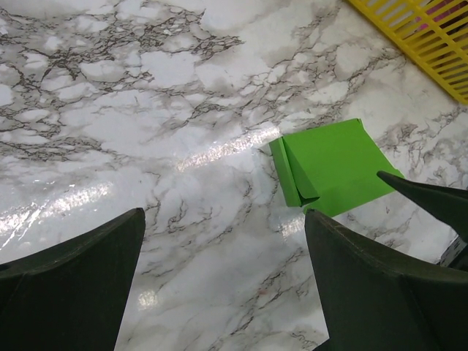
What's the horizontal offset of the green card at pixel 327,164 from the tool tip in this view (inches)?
4.2 inches to the right
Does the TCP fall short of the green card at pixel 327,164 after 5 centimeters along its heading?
yes
